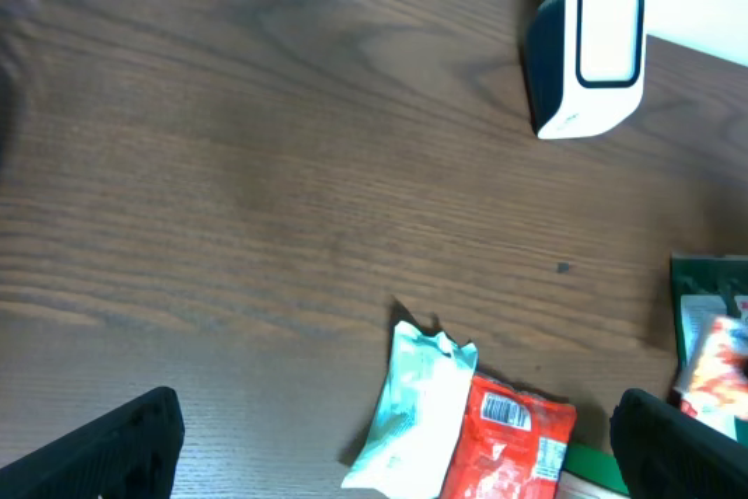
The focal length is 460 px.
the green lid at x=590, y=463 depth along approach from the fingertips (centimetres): 19.2
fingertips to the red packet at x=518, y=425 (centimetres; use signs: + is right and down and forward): +10.1, +21.2, +19.5
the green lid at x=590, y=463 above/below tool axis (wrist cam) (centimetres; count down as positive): +25.3
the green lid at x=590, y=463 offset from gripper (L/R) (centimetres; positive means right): +16.6
